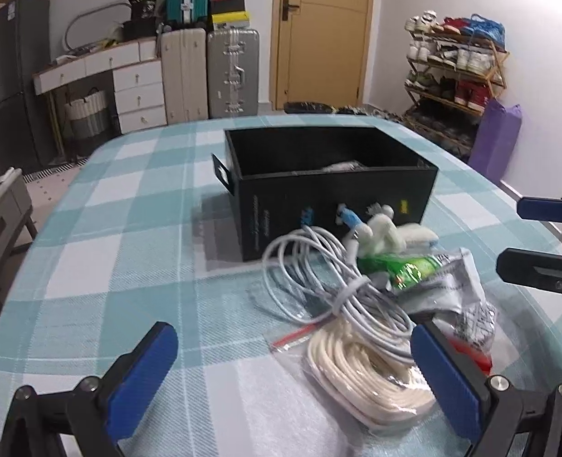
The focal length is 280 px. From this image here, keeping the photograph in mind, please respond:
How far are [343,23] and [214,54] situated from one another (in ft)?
4.180

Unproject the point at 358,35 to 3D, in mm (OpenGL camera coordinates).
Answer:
(682, 1796, -2048)

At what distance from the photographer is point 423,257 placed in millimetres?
162

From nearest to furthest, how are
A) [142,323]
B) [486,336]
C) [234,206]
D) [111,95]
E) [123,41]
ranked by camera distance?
[486,336], [142,323], [234,206], [123,41], [111,95]

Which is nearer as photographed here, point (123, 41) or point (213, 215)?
point (213, 215)

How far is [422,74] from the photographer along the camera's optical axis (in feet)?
4.792

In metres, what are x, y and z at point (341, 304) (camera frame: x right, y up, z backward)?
(0.034, -0.043, -0.152)

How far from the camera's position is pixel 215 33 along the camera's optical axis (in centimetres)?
145.2

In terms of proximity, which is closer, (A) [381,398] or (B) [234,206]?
(A) [381,398]

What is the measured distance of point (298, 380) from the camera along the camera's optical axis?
0.142m

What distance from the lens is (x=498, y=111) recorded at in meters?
0.961

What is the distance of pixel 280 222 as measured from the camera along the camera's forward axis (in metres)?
0.205

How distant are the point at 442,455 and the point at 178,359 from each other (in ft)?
0.546

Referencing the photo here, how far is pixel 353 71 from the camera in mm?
2277

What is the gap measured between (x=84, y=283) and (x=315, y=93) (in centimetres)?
255.6

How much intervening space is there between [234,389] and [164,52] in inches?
75.36

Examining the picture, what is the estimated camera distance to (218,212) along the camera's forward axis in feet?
0.903

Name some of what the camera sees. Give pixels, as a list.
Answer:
- cable coil (332, 286)
